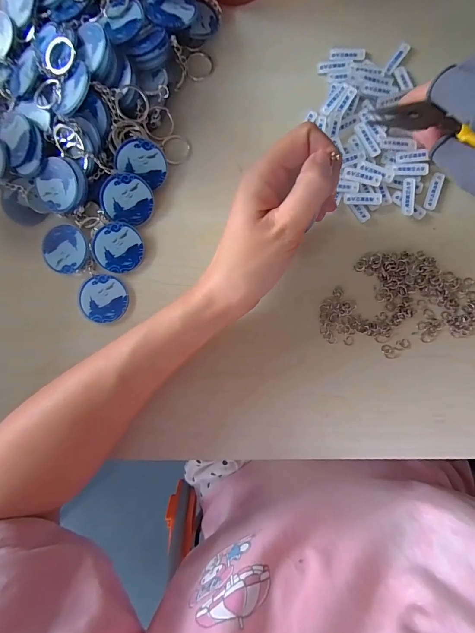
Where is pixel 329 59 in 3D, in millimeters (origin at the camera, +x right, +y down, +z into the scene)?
(75, -211, 268)

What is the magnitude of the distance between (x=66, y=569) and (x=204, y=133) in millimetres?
330

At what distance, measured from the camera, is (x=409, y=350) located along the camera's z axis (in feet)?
0.846

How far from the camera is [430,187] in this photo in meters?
0.260

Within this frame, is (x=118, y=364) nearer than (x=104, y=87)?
Yes

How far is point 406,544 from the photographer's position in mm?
220

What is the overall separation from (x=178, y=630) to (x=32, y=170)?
1.109ft

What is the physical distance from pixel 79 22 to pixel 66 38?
23 mm

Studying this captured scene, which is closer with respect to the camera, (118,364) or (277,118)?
(118,364)

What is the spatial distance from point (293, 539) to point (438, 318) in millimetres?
198

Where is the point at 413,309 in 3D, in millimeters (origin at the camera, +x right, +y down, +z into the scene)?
(139, -6, 258)

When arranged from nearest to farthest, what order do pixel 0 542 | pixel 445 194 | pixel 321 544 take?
pixel 0 542, pixel 321 544, pixel 445 194

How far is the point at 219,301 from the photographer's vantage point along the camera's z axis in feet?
0.670

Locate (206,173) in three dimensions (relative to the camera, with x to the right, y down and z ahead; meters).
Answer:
(-0.026, -0.119, 0.273)

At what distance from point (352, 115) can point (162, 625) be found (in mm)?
387

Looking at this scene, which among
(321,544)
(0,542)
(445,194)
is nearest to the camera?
(0,542)

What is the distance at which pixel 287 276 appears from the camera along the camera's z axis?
0.258 metres

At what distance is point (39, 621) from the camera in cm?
17.7

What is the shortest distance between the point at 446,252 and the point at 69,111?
309 millimetres

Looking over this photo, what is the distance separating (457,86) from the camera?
0.662ft

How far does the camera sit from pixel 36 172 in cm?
25.7

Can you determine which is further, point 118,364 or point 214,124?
point 214,124

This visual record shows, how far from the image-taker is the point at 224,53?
0.906ft
